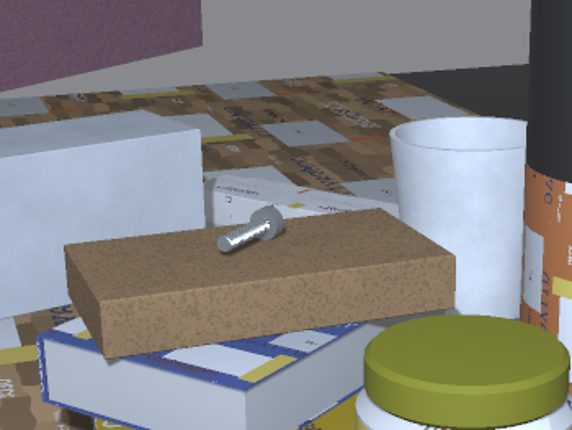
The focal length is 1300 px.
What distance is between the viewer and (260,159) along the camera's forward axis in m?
1.169

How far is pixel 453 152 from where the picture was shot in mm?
677

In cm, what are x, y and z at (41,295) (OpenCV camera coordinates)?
(-14.8, 4.9, 79.4)

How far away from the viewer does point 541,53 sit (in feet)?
1.468

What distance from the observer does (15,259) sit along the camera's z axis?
78.0cm

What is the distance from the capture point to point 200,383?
535 mm

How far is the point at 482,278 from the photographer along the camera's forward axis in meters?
0.702

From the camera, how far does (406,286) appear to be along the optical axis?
590 mm

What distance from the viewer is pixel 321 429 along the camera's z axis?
0.557m

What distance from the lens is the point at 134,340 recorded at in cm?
55.4

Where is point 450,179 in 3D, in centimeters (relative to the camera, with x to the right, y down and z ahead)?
(8.6, -1.9, 68.3)
